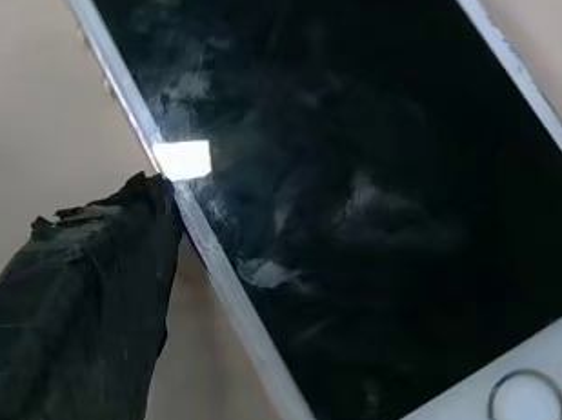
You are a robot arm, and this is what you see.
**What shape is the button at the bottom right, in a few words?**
Round, with a ringed edge

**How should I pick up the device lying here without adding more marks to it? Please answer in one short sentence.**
Grip it gently by its side edges and avoid touching the glass.

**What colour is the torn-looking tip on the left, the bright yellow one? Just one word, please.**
Black

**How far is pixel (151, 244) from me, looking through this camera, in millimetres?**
Roughly 92 millimetres from the viewpoint.

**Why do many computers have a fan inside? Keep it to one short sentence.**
It moves air to keep the parts from overheating.

